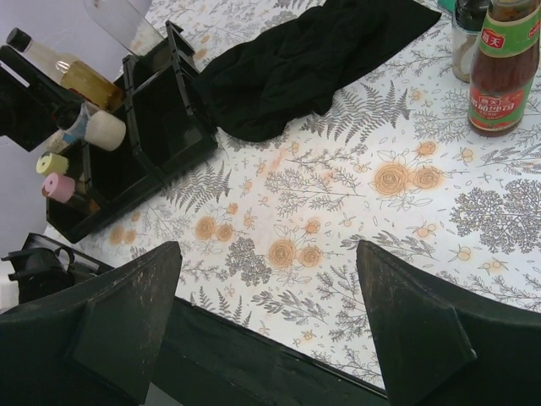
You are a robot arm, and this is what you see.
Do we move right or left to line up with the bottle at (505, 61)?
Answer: right
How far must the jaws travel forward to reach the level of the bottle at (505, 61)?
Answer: 19.1 centimeters
